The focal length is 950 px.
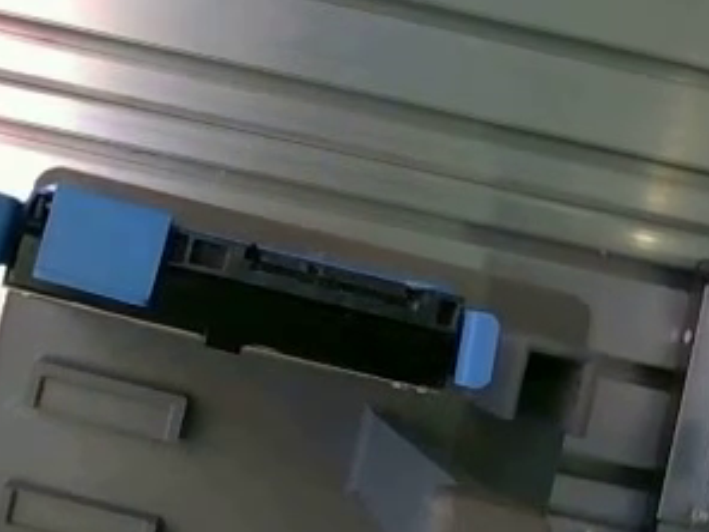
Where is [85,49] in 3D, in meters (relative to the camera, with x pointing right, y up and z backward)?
(-0.103, 0.083, -0.352)

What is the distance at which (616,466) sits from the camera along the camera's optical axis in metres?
0.385

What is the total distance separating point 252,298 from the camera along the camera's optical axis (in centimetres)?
20.6

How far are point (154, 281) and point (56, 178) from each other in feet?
0.541

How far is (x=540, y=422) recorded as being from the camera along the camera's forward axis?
0.372 m

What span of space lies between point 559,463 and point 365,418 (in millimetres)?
80

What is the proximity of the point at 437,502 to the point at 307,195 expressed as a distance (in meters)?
0.164

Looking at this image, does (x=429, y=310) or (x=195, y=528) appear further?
(x=195, y=528)

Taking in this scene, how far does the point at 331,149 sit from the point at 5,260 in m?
0.188

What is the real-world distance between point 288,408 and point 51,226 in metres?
0.177

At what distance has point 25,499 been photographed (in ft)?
1.097

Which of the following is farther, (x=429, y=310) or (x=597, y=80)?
(x=597, y=80)

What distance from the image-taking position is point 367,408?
1.185 feet

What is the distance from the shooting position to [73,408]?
1.111ft

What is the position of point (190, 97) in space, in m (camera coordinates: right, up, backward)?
(-0.063, 0.065, -0.358)

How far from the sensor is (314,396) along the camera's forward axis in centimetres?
35.8

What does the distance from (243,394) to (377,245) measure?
0.076 metres

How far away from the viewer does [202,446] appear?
35.0 centimetres

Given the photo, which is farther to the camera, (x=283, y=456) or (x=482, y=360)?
(x=283, y=456)

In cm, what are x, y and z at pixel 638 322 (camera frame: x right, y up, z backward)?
(10.9, -2.2, -38.6)

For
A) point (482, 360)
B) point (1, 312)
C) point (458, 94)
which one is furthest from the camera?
point (458, 94)

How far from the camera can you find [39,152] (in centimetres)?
34.9

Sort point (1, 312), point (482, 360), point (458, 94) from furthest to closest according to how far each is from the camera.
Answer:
point (458, 94), point (1, 312), point (482, 360)
